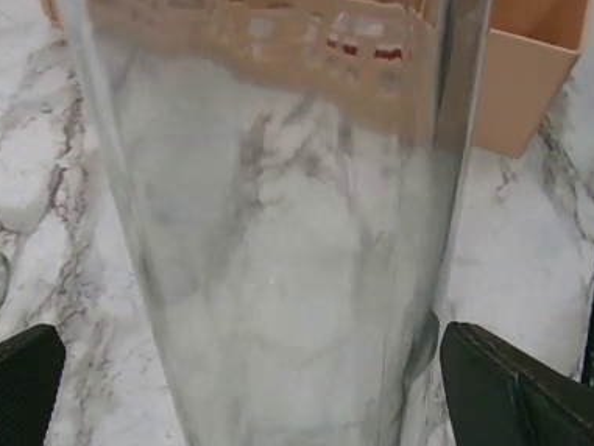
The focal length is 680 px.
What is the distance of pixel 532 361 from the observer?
0.117 m

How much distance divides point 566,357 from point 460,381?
0.799 feet

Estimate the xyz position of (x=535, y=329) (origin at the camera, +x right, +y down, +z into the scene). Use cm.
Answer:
(12.6, 5.7, 35.8)

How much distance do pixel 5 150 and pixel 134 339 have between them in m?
0.148

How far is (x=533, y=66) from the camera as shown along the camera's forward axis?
35.3 centimetres

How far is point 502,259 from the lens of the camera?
37.9 centimetres

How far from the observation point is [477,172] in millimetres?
409

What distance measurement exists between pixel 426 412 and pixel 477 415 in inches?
8.66

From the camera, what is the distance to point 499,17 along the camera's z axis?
0.431m

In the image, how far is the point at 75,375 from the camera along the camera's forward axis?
1.094 feet

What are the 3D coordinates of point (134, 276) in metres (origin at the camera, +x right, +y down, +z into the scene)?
(-0.088, 0.029, 0.364)

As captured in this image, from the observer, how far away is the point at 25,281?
35.7cm

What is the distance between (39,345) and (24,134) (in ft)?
1.004

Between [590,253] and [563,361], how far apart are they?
7.0 centimetres

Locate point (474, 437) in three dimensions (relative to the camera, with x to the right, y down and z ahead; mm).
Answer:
(33, 40, 126)

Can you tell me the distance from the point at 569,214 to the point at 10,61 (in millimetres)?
360

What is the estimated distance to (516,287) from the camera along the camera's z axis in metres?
0.371

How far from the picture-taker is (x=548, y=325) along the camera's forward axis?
1.181ft
